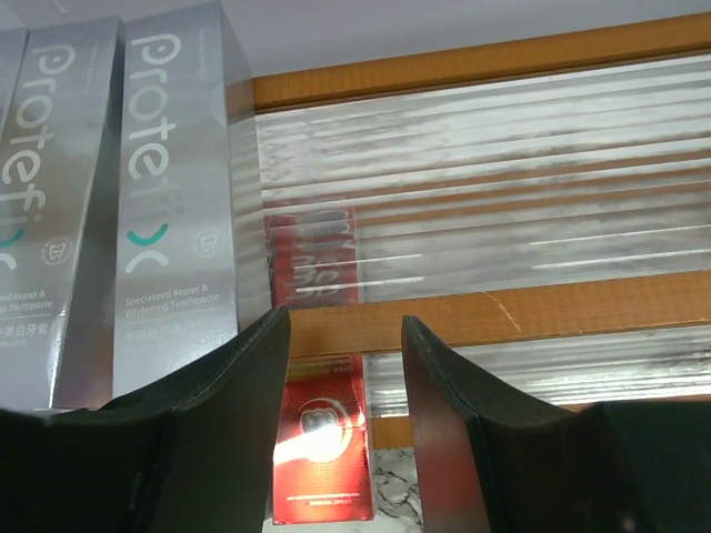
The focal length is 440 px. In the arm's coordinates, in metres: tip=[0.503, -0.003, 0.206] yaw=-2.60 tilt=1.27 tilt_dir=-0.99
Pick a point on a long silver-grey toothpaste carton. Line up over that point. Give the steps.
Long silver-grey toothpaste carton: at (60, 147)
Spot straight below the gripper: (349, 342)
Gap right in the image ≈ -0.111 m
Gap up in the image ≈ 0.071 m
Image right, in the arm's axes = (cos(yaw), sin(yaw)) = (cos(-2.60), sin(-2.60)) = (-0.857, -0.516)
Image up, in the arm's axes = (-sin(yaw), cos(yaw)) = (0.516, -0.857)
Move = gap right × image right + gap up × image up = -0.111 × (-0.857, -0.516) + 0.071 × (0.516, -0.857) = (0.132, -0.004) m
New position = tip + move = (0.503, -0.003) + (0.132, -0.004) = (0.635, -0.007) m
Distance to move = √(0.132² + (-0.004)²) = 0.132 m
Lined up before moving (within 0.02 m)? 0.132 ≥ 0.02, so no
